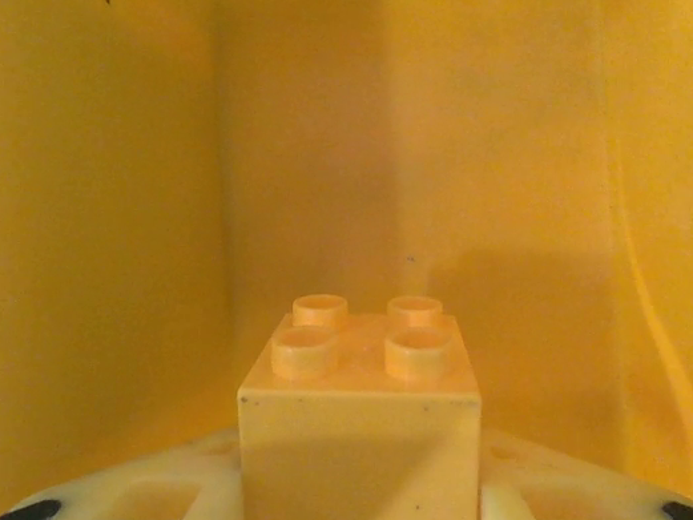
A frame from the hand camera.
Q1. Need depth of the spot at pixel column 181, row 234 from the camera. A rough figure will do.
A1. 12 centimetres

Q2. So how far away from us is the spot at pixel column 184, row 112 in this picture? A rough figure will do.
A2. 12 centimetres

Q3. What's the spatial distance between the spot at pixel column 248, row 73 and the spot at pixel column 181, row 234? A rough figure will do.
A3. 5 centimetres

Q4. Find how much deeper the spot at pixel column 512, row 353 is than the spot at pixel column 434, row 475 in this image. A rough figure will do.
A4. 6 centimetres

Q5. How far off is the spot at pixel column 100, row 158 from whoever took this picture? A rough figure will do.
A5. 10 centimetres

